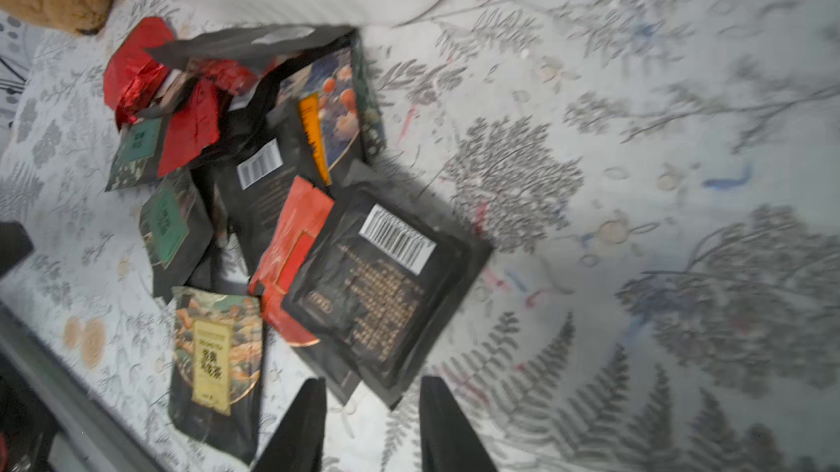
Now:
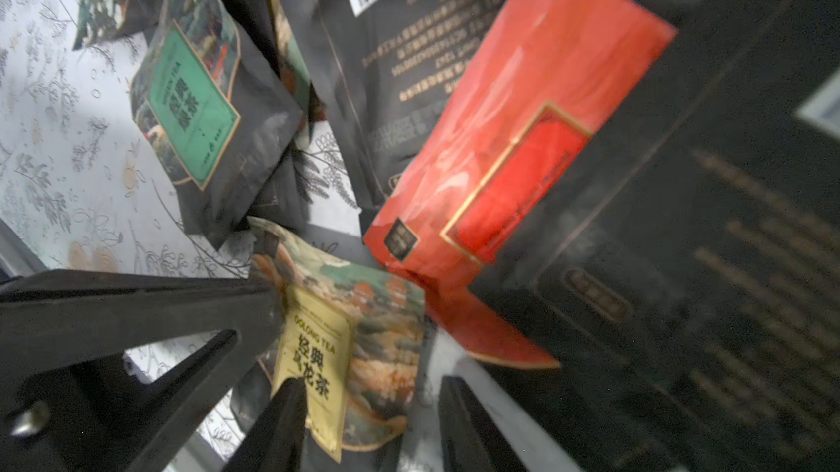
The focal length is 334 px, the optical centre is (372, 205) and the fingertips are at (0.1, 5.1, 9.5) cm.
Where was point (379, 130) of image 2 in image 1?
[254, 238]
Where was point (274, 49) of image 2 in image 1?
[212, 199]
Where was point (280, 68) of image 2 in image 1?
[213, 208]
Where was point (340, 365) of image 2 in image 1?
[225, 354]
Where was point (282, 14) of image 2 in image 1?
[216, 185]
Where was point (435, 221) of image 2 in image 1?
[271, 278]
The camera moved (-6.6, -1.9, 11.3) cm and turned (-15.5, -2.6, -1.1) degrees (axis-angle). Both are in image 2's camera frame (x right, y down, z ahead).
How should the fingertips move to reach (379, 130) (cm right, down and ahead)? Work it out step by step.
Match in image 1: (254, 238)
Lens distortion: small
Without the rotation = (254, 238) rotated by (15.5, 2.6, 1.1) degrees = (270, 145)
Disparity in x = 270 - 379 = -109 px
Pixels from centre = 270 - 372 = -102 px
Depth = (focal length * move right - pixels from centre * move ahead) / disparity = (334 * (-6.6) - (-102) * 11.3) / (-109) = (-2204.4 - (-1152.6)) / (-109) = -1051.8 / (-109) = 9.6 cm
Right of the camera ≈ 0.2 cm
Down from the camera ≈ -2.0 cm
From the fingertips = (right, down, depth) - fingertips = (0.2, -2.0, 9.6) - (0.1, 5.1, 9.5) = (0.1, -7.1, 0.1) cm
Between the fingers? no
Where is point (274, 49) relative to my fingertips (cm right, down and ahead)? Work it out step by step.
Match in image 1: (212, 199)
Lens distortion: small, but non-square pixels can throw off triangulation
Depth by eye ≈ 11.3 cm
Right of the camera ≈ -3.3 cm
Down from the camera ≈ -4.9 cm
From the fingertips = (right, down, depth) - fingertips = (-3.3, -4.9, 11.3) - (0.1, 5.1, 9.5) = (-3.4, -10.0, 1.8) cm
Between the fingers? no
